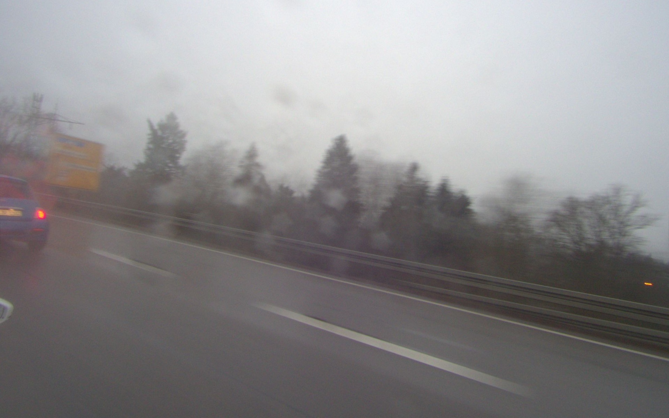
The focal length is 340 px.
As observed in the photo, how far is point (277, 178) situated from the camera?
2716 cm

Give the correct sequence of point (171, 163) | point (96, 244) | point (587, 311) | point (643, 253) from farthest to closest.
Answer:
point (171, 163)
point (96, 244)
point (643, 253)
point (587, 311)

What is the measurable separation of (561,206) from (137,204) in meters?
28.8

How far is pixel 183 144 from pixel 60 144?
4594 cm

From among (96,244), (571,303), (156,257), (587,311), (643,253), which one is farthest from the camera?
(96,244)

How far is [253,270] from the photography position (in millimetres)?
8570

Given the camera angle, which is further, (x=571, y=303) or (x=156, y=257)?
(x=156, y=257)

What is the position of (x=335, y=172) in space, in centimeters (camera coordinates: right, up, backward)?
(-6, 288, -2230)

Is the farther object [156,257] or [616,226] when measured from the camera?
[616,226]

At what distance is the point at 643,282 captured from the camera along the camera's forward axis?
10137 mm

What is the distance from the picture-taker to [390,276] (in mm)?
15506

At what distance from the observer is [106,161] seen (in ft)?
80.5

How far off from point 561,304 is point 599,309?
607mm

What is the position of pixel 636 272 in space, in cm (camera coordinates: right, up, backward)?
(967, -170, -1108)

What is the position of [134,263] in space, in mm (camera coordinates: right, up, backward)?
(-4337, -941, -7391)

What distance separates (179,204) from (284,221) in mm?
10557

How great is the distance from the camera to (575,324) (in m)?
6.90

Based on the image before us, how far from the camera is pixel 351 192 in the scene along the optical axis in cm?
2218

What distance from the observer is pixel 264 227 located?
94.2 ft

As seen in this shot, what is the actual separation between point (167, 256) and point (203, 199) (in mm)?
11329

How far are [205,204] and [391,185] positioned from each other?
12194 mm

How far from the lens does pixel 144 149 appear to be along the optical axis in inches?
1006

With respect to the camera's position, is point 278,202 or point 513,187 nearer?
point 513,187
